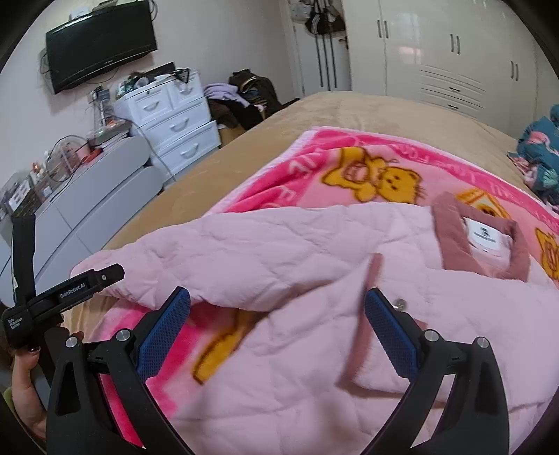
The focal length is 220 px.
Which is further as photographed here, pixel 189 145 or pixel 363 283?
pixel 189 145

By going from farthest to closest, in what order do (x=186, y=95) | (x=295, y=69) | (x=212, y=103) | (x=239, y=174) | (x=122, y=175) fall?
(x=295, y=69) > (x=212, y=103) > (x=186, y=95) > (x=122, y=175) > (x=239, y=174)

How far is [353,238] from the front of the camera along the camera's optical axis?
27.6cm

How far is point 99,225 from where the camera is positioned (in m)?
0.778

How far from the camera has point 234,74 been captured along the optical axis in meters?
1.691

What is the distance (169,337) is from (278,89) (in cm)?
312.4

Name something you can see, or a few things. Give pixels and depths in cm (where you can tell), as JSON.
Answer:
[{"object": "bright pink bear-print blanket", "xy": [349, 168], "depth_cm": 44.7}, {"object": "wall television", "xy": [101, 42]}, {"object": "bed stand white drawers", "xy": [175, 130], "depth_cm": 110.4}, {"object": "pink quilted jacket", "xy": [349, 315], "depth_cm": 20.9}, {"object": "collar", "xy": [478, 245]}]

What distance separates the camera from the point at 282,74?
244.6 cm

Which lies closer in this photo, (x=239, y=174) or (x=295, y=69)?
(x=239, y=174)

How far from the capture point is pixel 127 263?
0.281m

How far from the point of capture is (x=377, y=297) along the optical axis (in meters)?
0.095

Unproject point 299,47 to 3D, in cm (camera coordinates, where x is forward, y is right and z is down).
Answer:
(223.8, 30.2, -261.5)

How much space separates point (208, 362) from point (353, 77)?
2618 millimetres

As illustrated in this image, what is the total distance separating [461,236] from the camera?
0.236 meters

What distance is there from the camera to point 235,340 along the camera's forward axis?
0.750ft

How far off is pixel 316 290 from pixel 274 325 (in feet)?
0.199

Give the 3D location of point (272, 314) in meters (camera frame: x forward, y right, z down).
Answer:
(0.225, -0.006, 0.093)

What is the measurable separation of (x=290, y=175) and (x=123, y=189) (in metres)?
0.925
